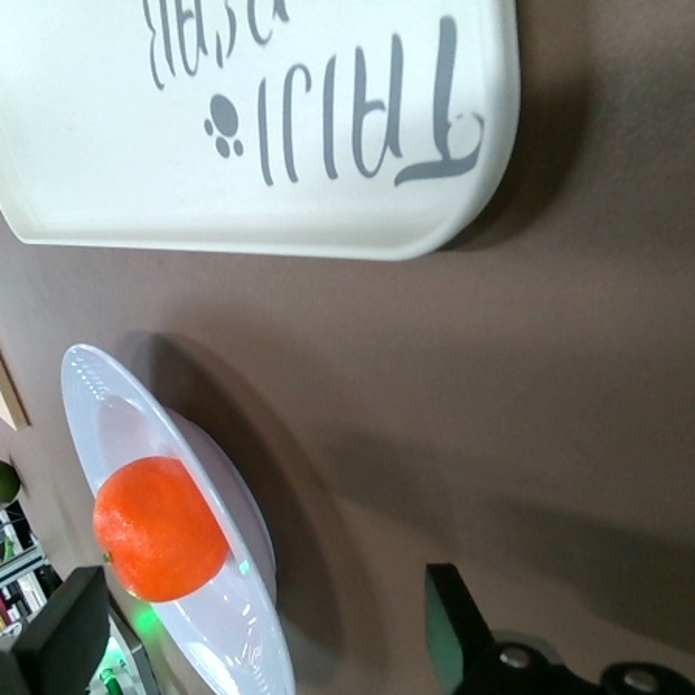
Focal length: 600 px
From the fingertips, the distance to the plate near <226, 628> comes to 20.0 cm.
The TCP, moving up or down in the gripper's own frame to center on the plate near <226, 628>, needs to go 11.2 cm down.
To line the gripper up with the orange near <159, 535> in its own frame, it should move 5.8 cm to the left and 3.7 cm down.
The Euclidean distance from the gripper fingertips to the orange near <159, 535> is 13.4 cm.
